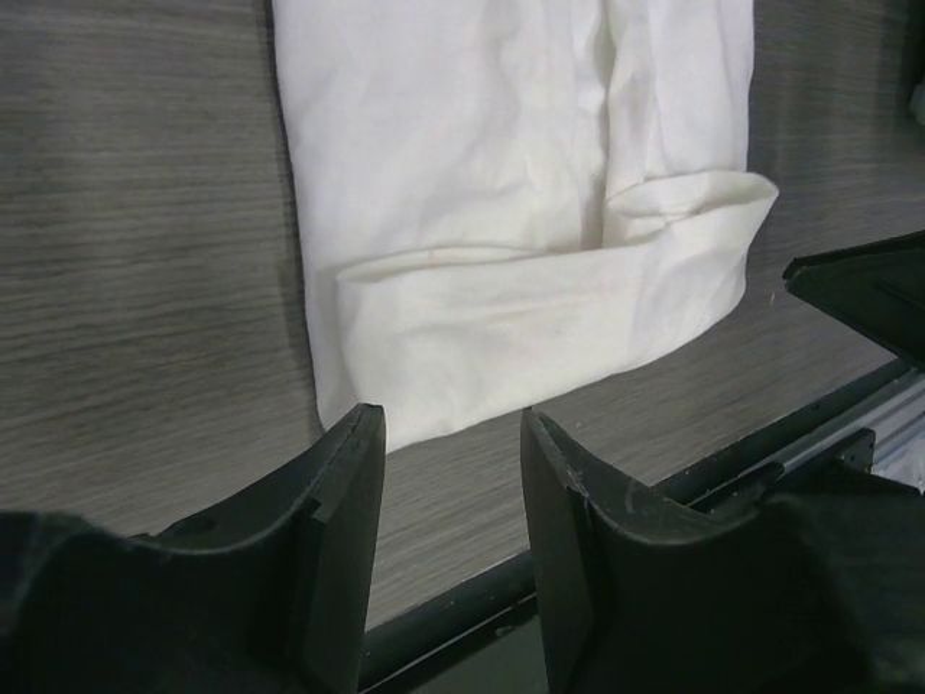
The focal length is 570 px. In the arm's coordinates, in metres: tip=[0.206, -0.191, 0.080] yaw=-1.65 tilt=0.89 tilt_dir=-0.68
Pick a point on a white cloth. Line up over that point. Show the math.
White cloth: at (531, 206)
Going straight down, the gripper lands at: (365, 382)
Offset right in the picture ≈ 0.080 m
Offset up in the picture ≈ 0.062 m
Picture right, in the arm's axes = (cos(yaw), sin(yaw)) = (cos(-1.65), sin(-1.65)) = (-0.079, -0.997)
Picture up, in the arm's axes = (-sin(yaw), cos(yaw)) = (0.997, -0.079)
Move = offset right × picture right + offset up × picture up = 0.080 × (-0.079, -0.997) + 0.062 × (0.997, -0.079) = (0.055, -0.085) m
Target = tip + move = (0.206, -0.191) + (0.055, -0.085) = (0.261, -0.276) m
Length of the move = √(0.055² + (-0.085)²) = 0.101 m
Lined up to begin with (within 0.02 m)? 0.101 ≥ 0.02, so no
